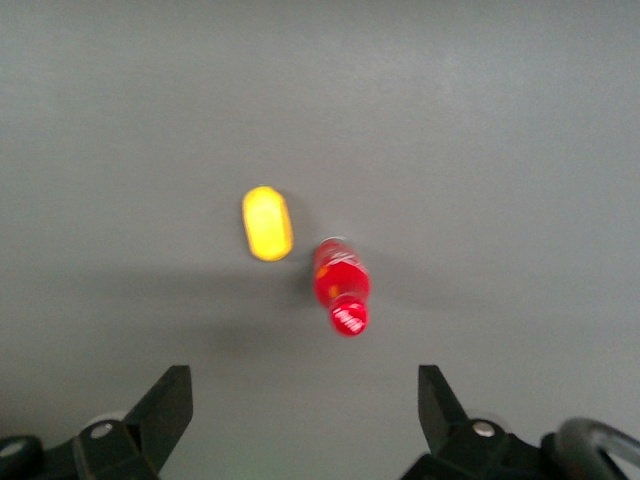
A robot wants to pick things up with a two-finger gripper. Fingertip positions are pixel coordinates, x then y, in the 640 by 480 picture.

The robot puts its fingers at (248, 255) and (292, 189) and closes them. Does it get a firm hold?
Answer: Yes

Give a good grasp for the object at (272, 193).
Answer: [[240, 227], [298, 216]]

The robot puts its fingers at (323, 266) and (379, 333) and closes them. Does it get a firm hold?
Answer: Yes

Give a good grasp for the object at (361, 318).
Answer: [[311, 335], [375, 269]]

